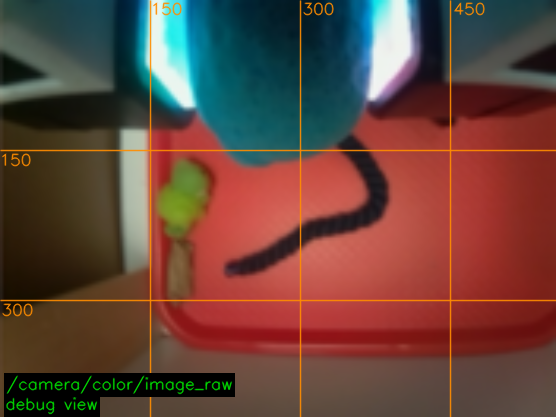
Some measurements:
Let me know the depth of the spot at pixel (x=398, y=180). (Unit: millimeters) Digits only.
256

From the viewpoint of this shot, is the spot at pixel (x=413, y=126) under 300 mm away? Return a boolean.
true

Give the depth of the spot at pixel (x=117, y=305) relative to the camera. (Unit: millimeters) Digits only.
234

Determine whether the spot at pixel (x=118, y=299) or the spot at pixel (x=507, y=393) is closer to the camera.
spot at pixel (x=507, y=393)

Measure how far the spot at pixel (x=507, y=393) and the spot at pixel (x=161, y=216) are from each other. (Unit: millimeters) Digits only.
313

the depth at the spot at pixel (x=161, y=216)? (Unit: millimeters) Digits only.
265

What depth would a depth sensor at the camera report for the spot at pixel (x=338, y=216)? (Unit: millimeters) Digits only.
263

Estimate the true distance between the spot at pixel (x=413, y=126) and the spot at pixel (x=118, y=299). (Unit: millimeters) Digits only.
298

